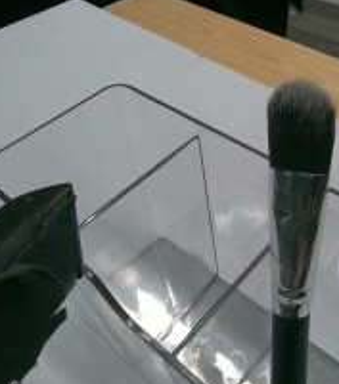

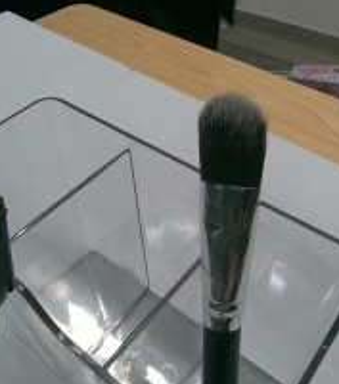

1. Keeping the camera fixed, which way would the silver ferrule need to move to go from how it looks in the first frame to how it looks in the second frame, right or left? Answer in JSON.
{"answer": "left"}
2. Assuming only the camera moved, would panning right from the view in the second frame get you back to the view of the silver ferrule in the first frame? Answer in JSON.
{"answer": "no"}
